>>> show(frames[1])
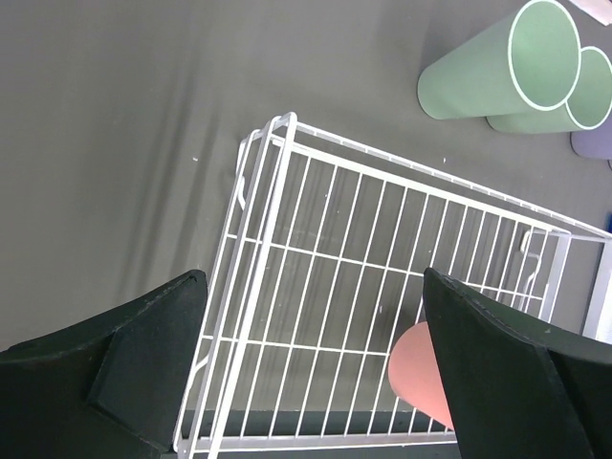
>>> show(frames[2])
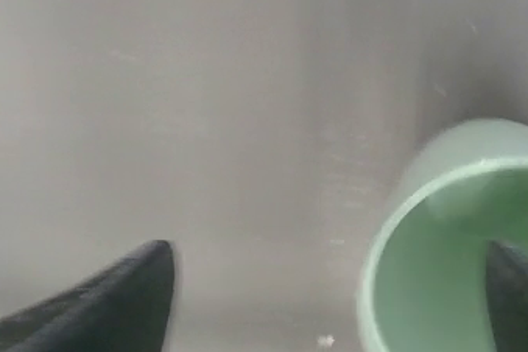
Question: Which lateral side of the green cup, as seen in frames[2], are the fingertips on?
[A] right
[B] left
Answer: B

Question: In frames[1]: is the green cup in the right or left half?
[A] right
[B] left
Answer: A

